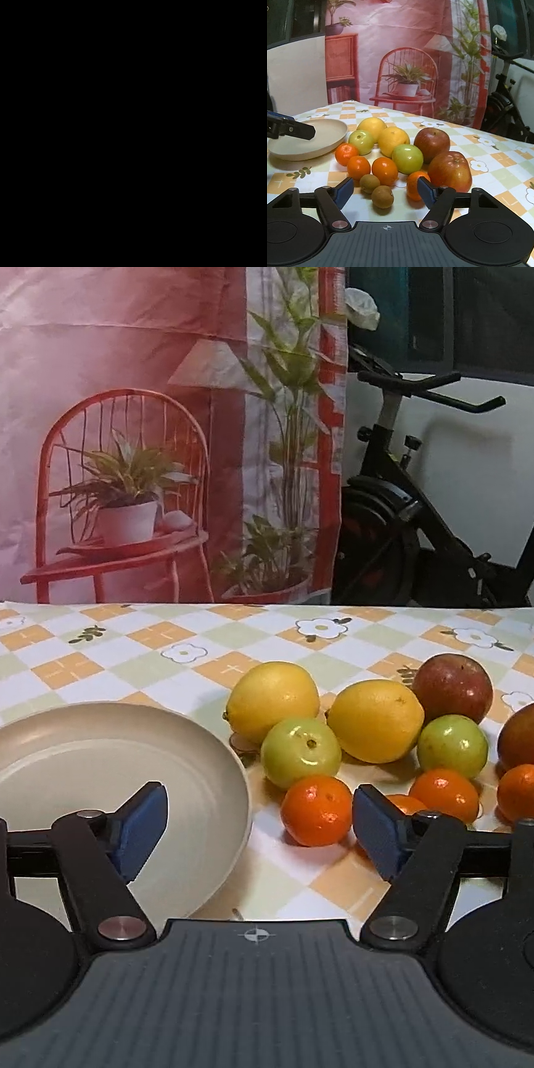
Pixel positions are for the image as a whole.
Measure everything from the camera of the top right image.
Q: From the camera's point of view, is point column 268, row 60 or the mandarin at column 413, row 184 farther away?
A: Point column 268, row 60
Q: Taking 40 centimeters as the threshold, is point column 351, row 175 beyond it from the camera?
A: No
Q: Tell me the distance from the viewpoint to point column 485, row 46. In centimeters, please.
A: Around 96.5 centimeters
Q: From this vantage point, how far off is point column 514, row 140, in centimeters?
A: Around 40.2 centimeters
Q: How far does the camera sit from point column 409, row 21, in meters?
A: Around 0.807 meters
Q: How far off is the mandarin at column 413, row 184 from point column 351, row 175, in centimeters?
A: Around 9.1 centimeters
